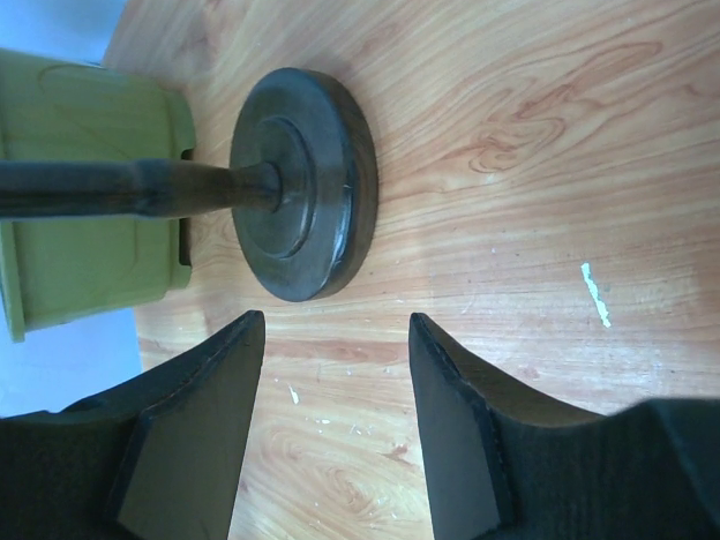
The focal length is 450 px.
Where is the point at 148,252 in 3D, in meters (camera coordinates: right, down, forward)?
(-0.215, -0.018, 0.451)

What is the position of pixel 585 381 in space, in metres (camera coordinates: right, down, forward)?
(0.092, 0.045, 0.183)

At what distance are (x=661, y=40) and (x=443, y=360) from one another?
5.34 inches

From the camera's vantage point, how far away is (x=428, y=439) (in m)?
0.115

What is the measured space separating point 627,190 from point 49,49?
0.861m

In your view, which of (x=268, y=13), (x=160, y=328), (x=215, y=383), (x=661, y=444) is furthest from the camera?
(x=160, y=328)

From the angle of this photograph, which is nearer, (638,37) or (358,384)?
(638,37)

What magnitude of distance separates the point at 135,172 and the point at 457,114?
0.168 metres

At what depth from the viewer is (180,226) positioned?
0.493 meters

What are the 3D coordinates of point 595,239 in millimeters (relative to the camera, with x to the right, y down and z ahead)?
(91, -12, 173)

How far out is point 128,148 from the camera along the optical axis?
398 millimetres

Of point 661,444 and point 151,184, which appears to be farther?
point 151,184

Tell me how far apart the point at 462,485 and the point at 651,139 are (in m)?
0.139

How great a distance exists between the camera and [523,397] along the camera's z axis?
8.1cm

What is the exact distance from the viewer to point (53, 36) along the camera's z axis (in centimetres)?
67.0

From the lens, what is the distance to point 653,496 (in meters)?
0.036

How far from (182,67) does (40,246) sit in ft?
0.728

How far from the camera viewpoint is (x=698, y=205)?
148mm

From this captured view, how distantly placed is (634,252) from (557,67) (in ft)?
0.254

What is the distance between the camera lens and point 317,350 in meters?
0.329

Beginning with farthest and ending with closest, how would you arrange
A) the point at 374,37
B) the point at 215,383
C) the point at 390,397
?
the point at 390,397
the point at 374,37
the point at 215,383

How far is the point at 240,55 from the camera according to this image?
1.188ft

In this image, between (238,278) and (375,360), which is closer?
(375,360)
